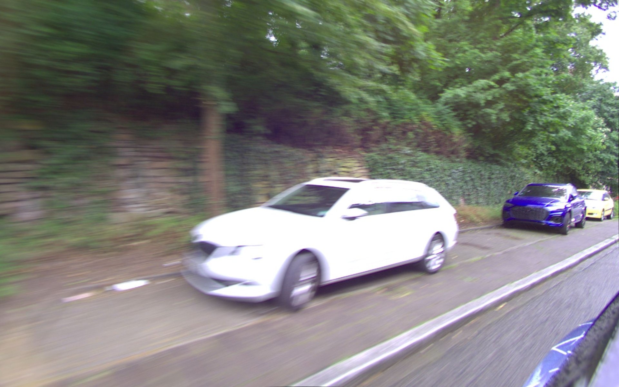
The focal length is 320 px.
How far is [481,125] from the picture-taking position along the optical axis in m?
13.8

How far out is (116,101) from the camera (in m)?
5.63

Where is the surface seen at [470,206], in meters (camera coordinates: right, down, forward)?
(6.51, 0.62, 12.63)

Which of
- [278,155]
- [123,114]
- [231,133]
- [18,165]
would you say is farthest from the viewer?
[278,155]

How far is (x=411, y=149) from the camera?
1010 cm

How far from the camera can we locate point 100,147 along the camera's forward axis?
5.31m

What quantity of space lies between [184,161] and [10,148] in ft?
8.25

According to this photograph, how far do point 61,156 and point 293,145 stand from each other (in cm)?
485

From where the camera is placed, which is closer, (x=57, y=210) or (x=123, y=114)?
(x=57, y=210)

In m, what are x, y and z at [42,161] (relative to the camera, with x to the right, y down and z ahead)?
(-3.94, -0.41, 4.80)

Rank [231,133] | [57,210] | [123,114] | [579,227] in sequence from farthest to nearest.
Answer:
[579,227], [231,133], [123,114], [57,210]

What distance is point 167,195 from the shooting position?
20.0 ft

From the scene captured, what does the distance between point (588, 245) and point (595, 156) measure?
16.4 m

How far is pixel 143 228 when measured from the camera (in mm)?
5437

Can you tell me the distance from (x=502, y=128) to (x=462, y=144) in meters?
4.06

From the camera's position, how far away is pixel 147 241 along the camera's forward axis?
5199 millimetres

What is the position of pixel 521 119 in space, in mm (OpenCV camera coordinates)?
(9405, -2924, 13910)

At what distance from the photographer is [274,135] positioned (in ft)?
29.2

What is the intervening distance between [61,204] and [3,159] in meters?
0.92

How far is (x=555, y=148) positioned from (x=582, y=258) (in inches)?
618

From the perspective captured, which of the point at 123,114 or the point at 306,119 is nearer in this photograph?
the point at 123,114

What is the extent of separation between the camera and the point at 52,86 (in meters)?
5.13
